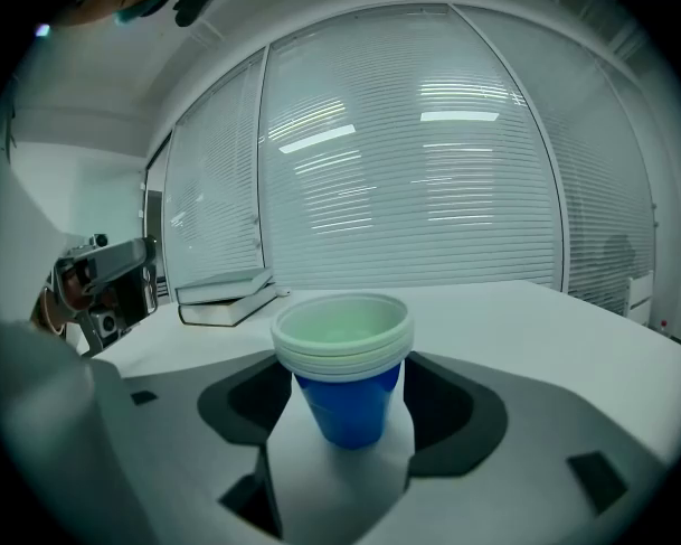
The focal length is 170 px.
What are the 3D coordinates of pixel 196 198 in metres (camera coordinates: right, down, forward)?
(-0.846, -0.428, 0.768)

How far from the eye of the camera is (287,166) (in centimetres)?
56.5

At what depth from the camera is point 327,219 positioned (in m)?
0.552

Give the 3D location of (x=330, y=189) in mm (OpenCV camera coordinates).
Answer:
(-35, -277, 532)

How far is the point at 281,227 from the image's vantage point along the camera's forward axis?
612mm

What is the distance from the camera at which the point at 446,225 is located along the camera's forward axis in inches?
17.24

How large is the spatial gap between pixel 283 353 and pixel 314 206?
56.3 cm

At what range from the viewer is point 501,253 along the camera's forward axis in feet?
1.282

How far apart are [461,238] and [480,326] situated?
1.078 feet

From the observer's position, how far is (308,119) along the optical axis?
0.511 meters

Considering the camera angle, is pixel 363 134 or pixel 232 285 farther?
pixel 363 134

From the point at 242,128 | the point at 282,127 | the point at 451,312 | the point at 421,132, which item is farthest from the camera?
the point at 242,128

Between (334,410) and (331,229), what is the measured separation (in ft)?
1.743

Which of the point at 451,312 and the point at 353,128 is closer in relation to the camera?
the point at 451,312

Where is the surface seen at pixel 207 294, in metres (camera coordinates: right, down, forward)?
(-0.269, 0.046, 0.291)

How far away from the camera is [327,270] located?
22.83 inches

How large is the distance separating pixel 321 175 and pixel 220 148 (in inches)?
26.32

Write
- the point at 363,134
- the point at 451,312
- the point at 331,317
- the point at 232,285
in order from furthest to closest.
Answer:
the point at 363,134
the point at 232,285
the point at 451,312
the point at 331,317

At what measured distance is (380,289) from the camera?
0.502 m

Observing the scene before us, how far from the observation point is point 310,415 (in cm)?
11.3

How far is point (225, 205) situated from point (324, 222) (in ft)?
1.773

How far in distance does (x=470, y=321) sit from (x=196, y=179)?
1349 mm

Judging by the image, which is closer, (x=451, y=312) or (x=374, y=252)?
(x=451, y=312)
